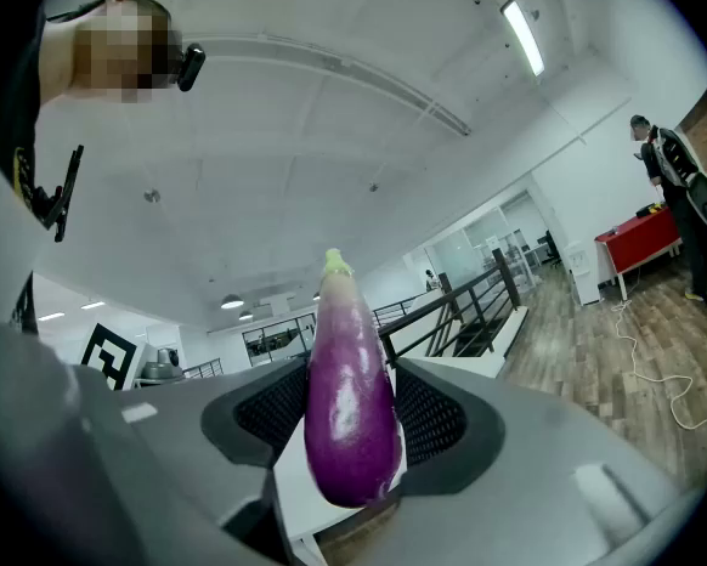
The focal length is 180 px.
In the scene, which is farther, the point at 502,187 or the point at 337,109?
the point at 502,187

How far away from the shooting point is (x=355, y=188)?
12.279ft

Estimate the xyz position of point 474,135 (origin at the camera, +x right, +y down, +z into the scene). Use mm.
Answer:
(2277, -2745, 2445)

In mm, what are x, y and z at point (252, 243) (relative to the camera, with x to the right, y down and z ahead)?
(-2533, -963, 4167)

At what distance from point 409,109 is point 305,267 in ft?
17.82

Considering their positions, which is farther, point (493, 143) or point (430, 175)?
point (430, 175)

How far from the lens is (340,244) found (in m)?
5.95

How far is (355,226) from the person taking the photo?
5.34 meters

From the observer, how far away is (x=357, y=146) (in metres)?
2.62

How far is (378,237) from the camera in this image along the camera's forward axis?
5392mm

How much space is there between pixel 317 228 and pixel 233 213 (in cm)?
219.6

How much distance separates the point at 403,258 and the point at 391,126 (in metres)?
3.57

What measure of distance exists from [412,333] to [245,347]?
6.25m

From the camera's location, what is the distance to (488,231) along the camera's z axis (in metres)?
4.46

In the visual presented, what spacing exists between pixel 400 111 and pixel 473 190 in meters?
1.98

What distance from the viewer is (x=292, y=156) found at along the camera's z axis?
2.41 m

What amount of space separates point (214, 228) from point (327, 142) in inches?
111.13

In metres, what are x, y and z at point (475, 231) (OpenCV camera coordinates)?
(3.686, -1.525, 4.782)

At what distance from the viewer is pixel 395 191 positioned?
4364 millimetres

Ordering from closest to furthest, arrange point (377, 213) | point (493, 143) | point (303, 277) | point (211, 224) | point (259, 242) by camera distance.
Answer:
point (493, 143), point (211, 224), point (259, 242), point (377, 213), point (303, 277)

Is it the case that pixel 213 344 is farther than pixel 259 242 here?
Yes

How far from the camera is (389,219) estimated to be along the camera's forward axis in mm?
4838

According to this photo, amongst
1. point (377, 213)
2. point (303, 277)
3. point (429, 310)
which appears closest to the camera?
point (429, 310)
